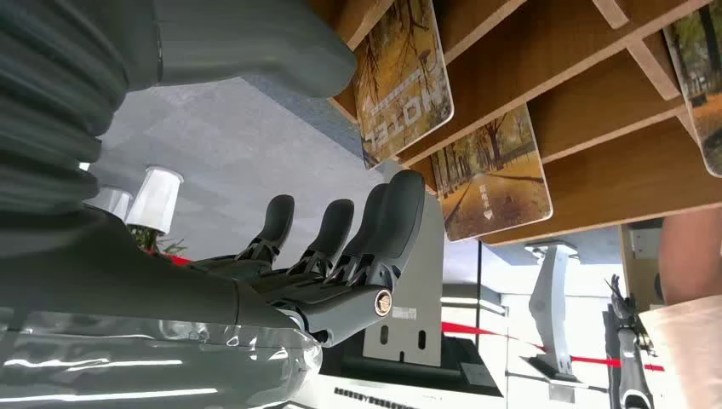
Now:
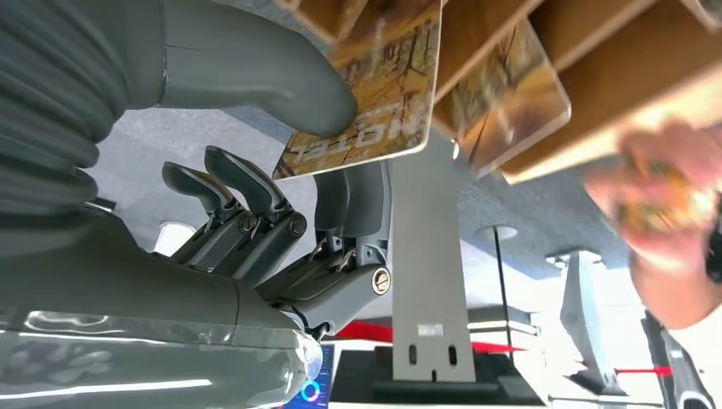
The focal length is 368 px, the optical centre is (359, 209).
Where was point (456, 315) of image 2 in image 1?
[430, 304]
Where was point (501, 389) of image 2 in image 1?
[463, 375]
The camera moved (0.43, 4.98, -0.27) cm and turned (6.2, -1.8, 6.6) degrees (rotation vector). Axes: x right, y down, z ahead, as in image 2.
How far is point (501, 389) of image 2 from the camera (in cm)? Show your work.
Match in image 1: (463, 375)
Lens distortion: small
Without the rotation = (463, 375) rotated by (-6.2, 1.8, -6.6) degrees = (504, 413)
Shift in y = 413 - 389 = 24 px
Pixels from centre = 413 - 209 = 204 px
Depth = (focal length × move down - pixels from centre × move ahead) / shift = (368 × 4.98 - 204 × (-0.27)) / 24 = (1832.64 - (-55.08)) / 24 = 1887.72 / 24 = 78.7 cm
